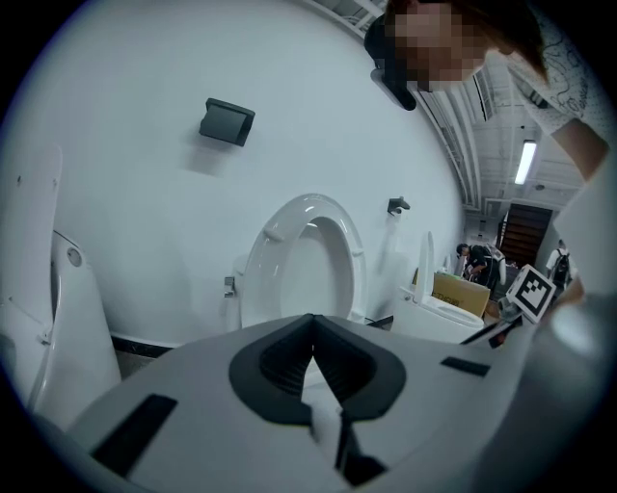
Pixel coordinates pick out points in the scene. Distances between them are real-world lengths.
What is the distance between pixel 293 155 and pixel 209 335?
0.882 m

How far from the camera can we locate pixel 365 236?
2.860ft

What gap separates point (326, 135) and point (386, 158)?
515mm

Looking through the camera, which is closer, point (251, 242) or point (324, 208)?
point (324, 208)

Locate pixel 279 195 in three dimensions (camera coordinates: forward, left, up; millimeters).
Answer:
(572, 118, 206)

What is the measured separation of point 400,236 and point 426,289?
1.630 ft

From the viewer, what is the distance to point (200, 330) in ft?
1.646

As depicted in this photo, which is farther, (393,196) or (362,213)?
(393,196)

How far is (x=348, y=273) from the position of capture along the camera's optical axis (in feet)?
1.312

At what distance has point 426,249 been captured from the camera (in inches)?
33.72

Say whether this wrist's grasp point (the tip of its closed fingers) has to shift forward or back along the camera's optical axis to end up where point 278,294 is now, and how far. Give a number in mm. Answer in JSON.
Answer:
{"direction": "forward", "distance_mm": 171}

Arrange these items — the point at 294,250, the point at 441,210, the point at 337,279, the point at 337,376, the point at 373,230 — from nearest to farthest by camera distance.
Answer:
the point at 337,376 < the point at 294,250 < the point at 337,279 < the point at 373,230 < the point at 441,210

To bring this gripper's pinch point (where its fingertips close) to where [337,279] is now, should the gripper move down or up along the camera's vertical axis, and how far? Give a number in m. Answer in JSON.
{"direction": "down", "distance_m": 0.045}

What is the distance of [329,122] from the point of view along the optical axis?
605 mm

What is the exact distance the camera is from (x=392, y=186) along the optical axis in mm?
931

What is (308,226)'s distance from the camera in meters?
0.378

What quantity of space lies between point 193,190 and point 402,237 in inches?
55.21

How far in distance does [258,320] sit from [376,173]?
98.8 centimetres

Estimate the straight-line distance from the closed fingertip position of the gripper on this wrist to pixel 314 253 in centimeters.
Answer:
29.0

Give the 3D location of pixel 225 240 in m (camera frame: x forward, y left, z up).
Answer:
(0.507, 0.313, 0.023)

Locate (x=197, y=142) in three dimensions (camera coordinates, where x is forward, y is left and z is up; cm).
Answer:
(38.6, 40.2, 37.6)

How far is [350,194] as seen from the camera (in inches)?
29.53

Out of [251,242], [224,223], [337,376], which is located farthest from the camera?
[251,242]

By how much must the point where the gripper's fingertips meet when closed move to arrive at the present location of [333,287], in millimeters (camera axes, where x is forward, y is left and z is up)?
(305, -66, -68)

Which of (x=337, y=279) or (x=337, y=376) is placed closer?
(x=337, y=376)

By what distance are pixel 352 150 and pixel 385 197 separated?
1.316 feet

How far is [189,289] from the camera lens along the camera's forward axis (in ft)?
1.531
